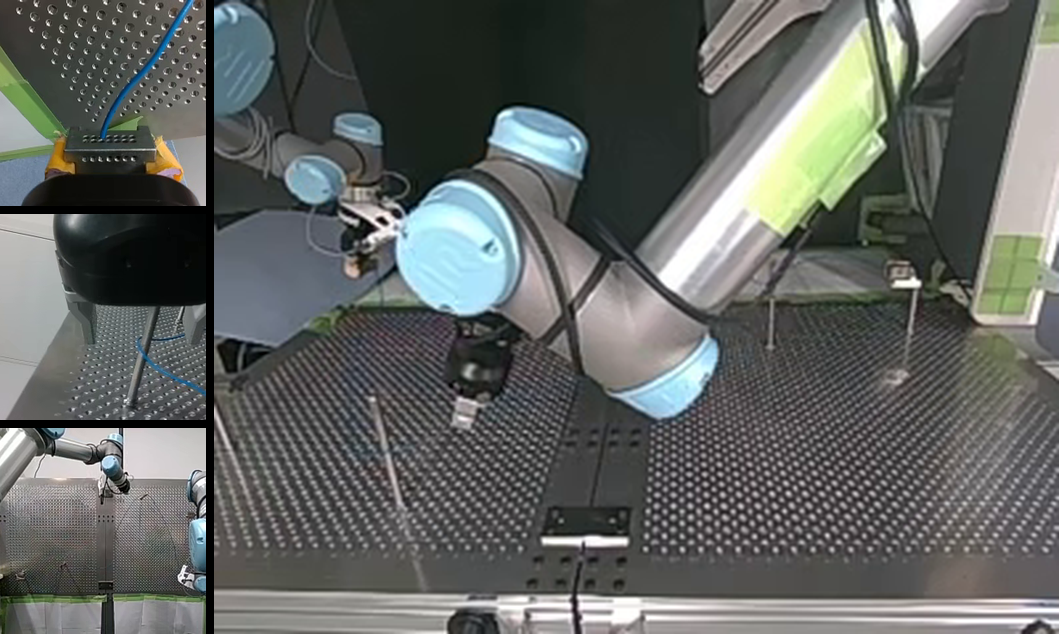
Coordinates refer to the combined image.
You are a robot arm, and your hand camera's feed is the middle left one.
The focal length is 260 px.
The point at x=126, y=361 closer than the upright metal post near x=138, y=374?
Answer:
no
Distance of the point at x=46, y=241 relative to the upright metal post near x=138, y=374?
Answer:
Roughly 990mm in a straight line.
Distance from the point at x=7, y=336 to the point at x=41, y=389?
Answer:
Roughly 1140mm.
